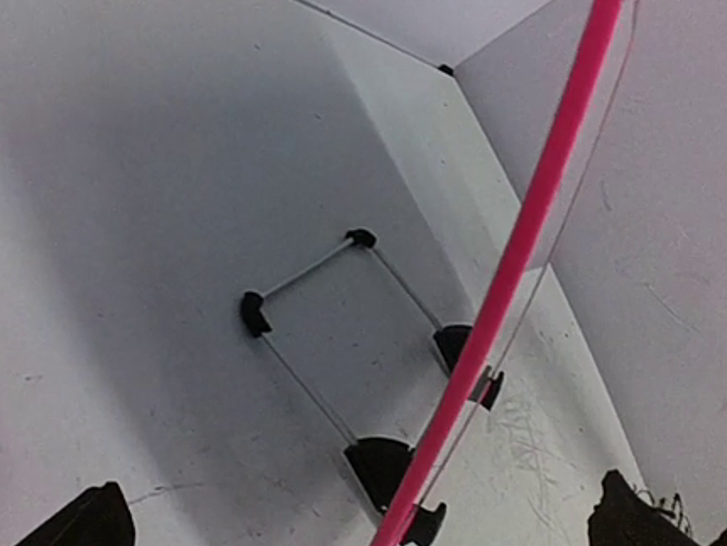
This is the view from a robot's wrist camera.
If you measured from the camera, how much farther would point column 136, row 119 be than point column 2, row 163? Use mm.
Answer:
81
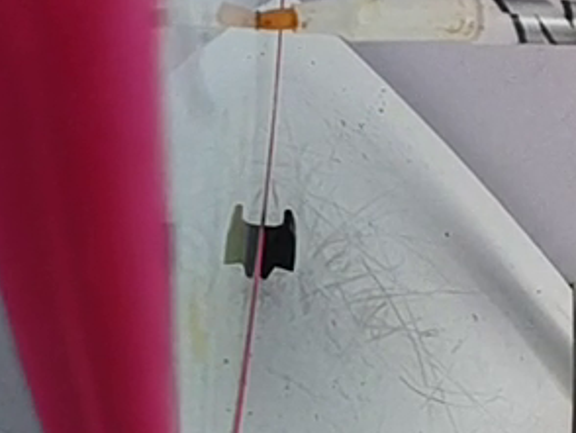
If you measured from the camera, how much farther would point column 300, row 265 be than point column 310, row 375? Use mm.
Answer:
52
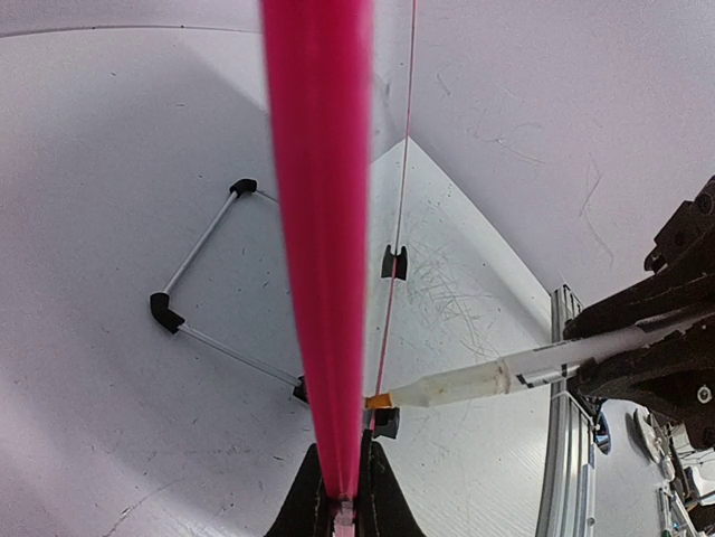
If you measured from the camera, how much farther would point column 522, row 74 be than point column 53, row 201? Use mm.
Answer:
366
